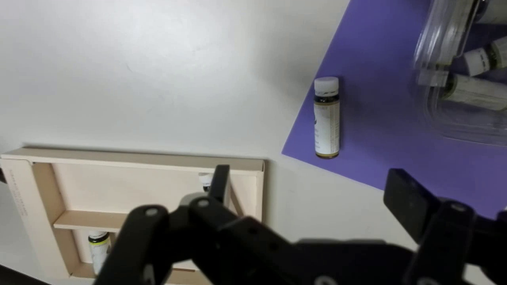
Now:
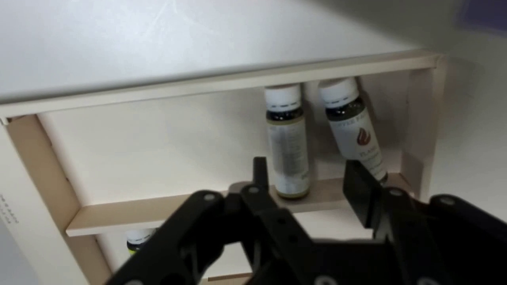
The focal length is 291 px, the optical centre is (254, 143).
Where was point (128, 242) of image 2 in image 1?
[89, 236]
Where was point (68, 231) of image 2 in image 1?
[55, 224]
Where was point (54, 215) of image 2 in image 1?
[48, 214]
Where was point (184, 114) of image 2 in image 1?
[132, 170]
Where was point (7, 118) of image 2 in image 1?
[33, 162]
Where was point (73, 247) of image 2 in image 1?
[57, 235]
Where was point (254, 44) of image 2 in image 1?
[173, 143]
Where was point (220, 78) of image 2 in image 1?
[151, 159]
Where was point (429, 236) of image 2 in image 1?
on the gripper
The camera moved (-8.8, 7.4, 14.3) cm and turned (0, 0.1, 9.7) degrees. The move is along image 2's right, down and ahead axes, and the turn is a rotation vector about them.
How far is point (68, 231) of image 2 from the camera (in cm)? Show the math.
Same point in image 1: (55, 224)
Lens distortion: small
Corrected for the turn = (55, 224) rotated by (0, -0.1, -9.7) degrees = (71, 257)
Disparity in y = 257 - 231 = 26 px
Pixels from centre = 257 - 143 = 114 px
Depth = (focal length · move down - pixels from centre · move ahead) / disparity = (291 · 7.4 - 114 · 14.3) / 26 = (2153.4 - 1630.2) / 26 = 523.2 / 26 = 20.1 cm
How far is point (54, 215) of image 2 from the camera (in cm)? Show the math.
Same point in image 1: (48, 214)
Lens distortion: small
Corrected for the turn = (48, 214) rotated by (0, -0.1, -9.7) degrees = (62, 248)
Disparity in y = 248 - 215 = 33 px
Pixels from centre = 248 - 143 = 105 px
Depth = (focal length · move down - pixels from centre · move ahead) / disparity = (291 · 7.4 - 105 · 14.3) / 33 = (2153.4 - 1501.5) / 33 = 651.9 / 33 = 19.8 cm
